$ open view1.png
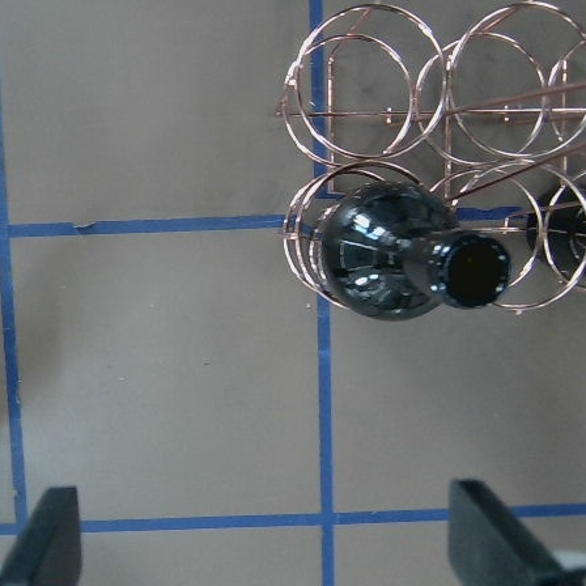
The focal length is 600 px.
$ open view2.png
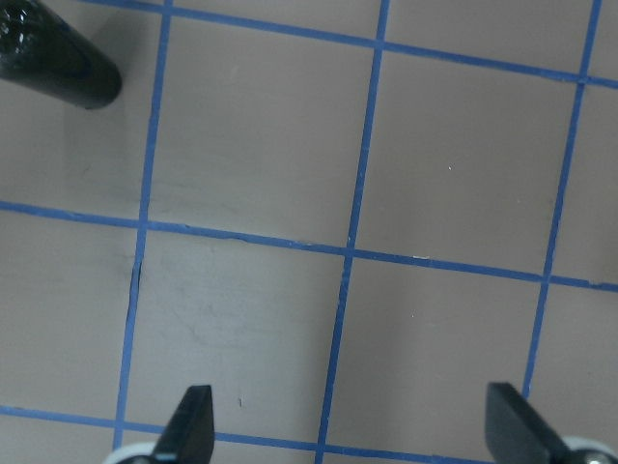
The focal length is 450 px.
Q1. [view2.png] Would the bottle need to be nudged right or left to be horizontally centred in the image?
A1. Right.

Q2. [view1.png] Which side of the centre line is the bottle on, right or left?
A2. Right.

